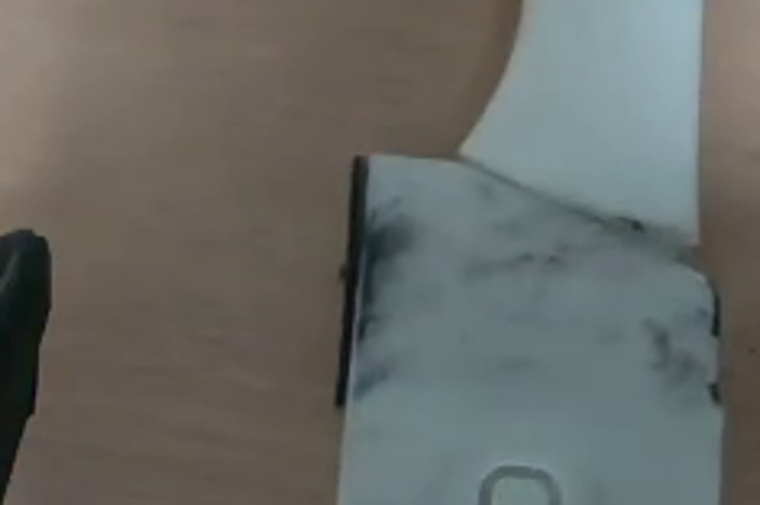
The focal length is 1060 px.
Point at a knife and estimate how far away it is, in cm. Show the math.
Pixel: (528, 364)
Opposite edges: (346, 260), (707, 283)
Apparent size = sqrt((707 - 346)^2 + (283 - 260)^2) = 362 px
Physical size ≈ 4.2 cm
Distance from the camera = focal length * physical size / apparent size = 1060 * 4.2 / 362 = 12.3 cm
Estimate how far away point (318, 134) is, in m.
0.147
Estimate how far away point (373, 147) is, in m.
0.146
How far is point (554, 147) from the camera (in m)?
0.132
